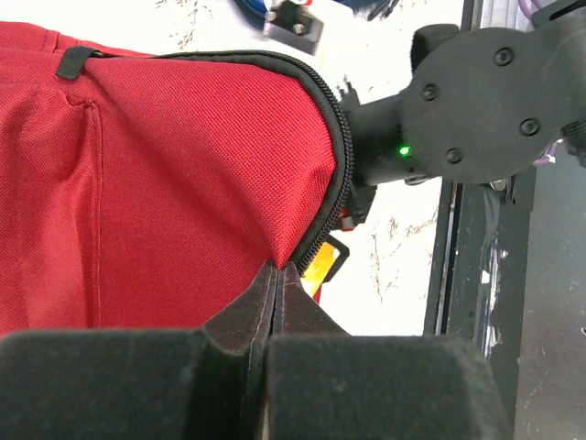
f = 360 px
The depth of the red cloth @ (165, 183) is 19.6 cm.
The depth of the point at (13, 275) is 20.7 cm.
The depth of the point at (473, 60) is 13.5 cm.
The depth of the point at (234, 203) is 15.3 cm.
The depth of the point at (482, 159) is 14.3 cm.
